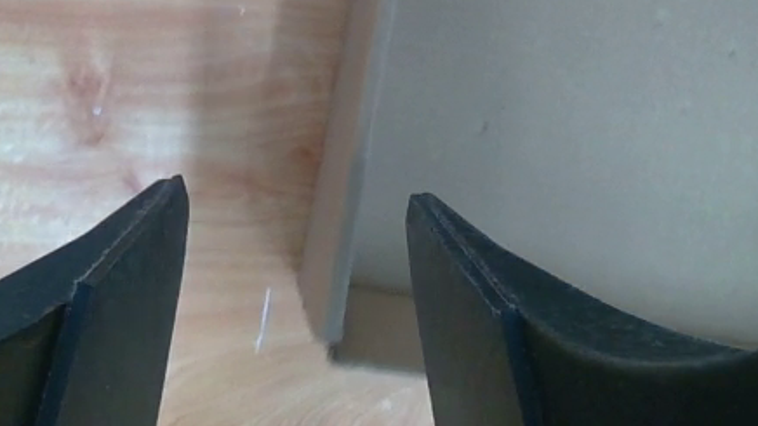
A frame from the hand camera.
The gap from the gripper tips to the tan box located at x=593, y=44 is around 14.8 centimetres.
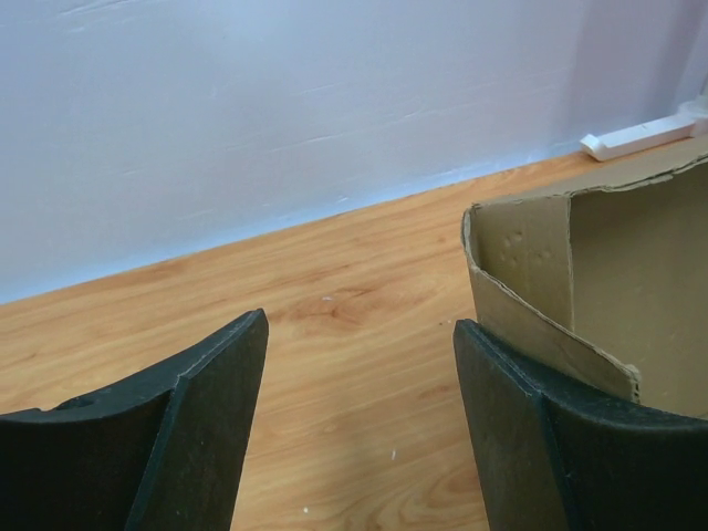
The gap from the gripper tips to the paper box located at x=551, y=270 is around 6.6 centimetres.
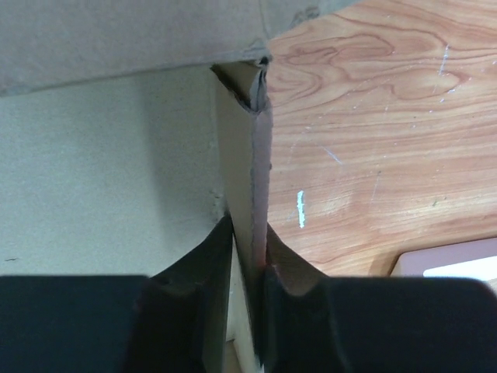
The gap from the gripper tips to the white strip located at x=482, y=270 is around 22.2 centimetres.
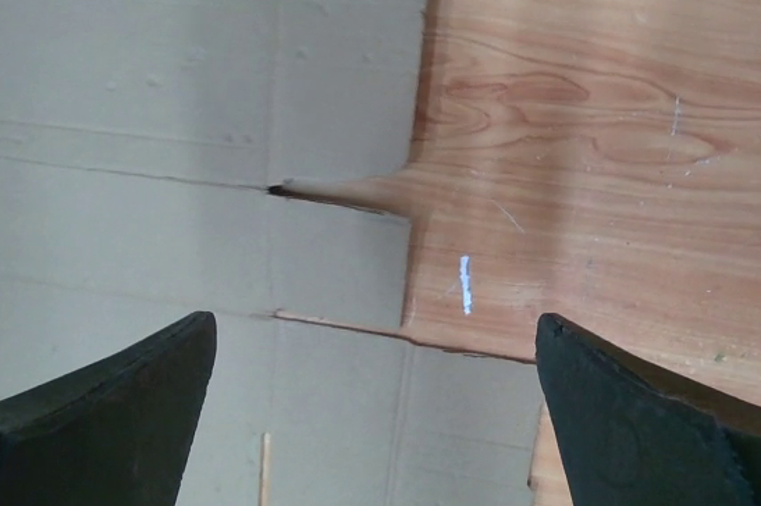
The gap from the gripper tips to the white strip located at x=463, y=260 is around 9.1 centimetres.
